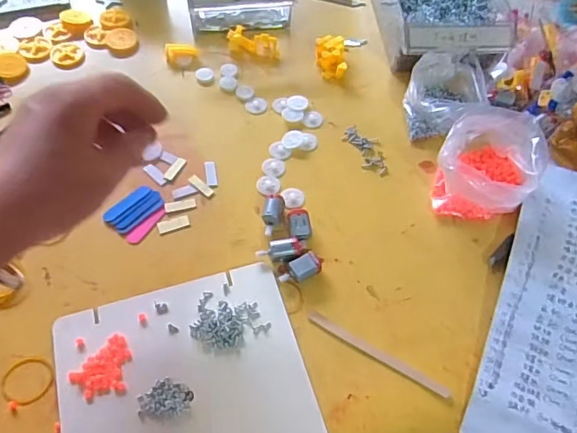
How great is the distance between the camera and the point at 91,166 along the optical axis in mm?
282

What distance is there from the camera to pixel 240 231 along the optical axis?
0.434m

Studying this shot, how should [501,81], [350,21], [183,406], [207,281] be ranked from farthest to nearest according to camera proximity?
[350,21] > [501,81] > [207,281] > [183,406]

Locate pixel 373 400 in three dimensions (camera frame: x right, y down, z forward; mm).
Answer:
(64, 138, 362)

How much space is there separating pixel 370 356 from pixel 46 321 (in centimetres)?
25.7

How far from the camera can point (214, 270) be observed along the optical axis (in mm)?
410

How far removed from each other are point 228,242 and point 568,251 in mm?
300

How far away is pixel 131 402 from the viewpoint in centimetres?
35.0

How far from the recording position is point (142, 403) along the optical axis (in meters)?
0.350

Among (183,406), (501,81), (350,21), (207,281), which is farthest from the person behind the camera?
(350,21)

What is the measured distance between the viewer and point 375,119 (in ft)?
1.686

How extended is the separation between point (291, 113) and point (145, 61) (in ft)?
0.614

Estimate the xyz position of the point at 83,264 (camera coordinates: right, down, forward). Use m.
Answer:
(-0.176, 0.041, 0.413)

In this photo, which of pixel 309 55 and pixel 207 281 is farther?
pixel 309 55

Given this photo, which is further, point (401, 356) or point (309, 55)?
point (309, 55)

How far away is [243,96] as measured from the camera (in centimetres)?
52.0

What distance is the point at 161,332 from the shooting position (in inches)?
14.89

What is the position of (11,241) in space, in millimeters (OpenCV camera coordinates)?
(-145, 13, 252)

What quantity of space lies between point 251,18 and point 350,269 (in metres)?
0.333

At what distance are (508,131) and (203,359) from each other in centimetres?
34.2

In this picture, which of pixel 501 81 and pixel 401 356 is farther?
pixel 501 81

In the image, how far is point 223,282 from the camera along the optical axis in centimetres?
40.4

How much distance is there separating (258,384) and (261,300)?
0.219 ft
